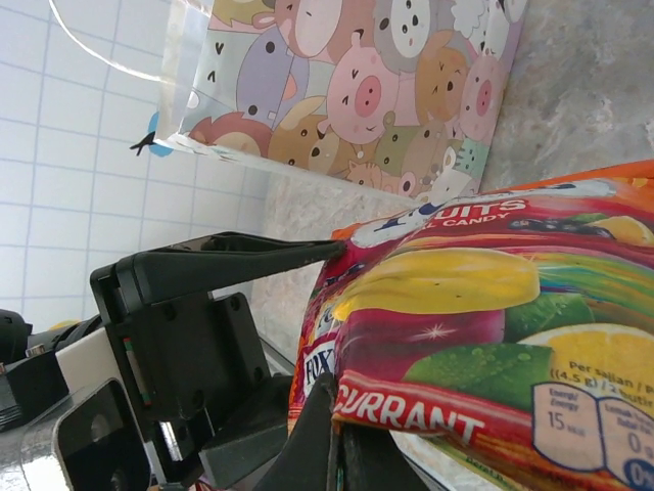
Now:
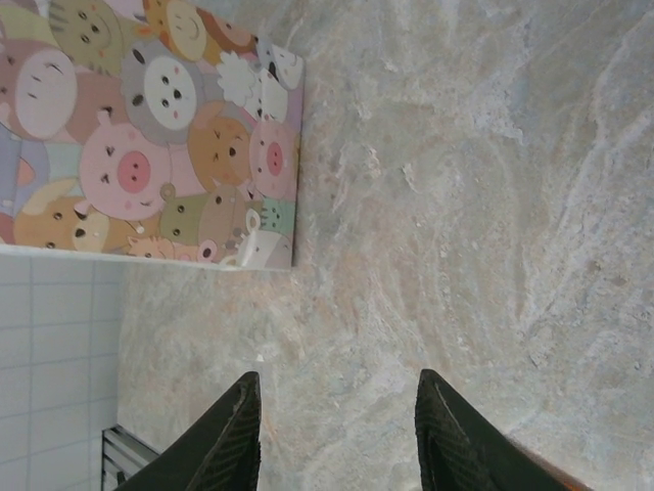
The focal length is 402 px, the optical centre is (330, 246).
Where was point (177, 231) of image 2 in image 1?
[387, 160]
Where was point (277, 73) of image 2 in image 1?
[505, 2]
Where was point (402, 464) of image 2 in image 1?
hidden
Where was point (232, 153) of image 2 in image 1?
[449, 88]
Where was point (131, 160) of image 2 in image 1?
[368, 84]
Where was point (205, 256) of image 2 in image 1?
[405, 189]
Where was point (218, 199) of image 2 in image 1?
[426, 133]
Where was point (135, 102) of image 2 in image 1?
[381, 26]
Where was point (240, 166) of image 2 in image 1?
[453, 101]
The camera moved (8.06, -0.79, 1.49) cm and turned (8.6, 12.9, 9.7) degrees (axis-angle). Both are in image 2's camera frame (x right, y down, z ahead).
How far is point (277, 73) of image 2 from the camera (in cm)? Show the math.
Same point in image 1: (505, 2)
Lens distortion: small
With the camera's turn undone = (505, 2) rotated by (-8.6, -12.9, -9.7) degrees = (365, 74)
Parallax in x = 365 − 277 = 88 px
Pixels from centre = 365 − 330 = 35 px
Depth = (focal length × move right − pixels from centre × move ahead) ÷ parallax = (402 × 8.06 − 35 × 1.49) ÷ 88 = (3240.12 − 52.15) ÷ 88 = 3187.97 ÷ 88 = 36.2 cm
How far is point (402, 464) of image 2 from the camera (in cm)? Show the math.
Same point in image 1: hidden, so can't triangulate
Depth ≈ 29.3 cm
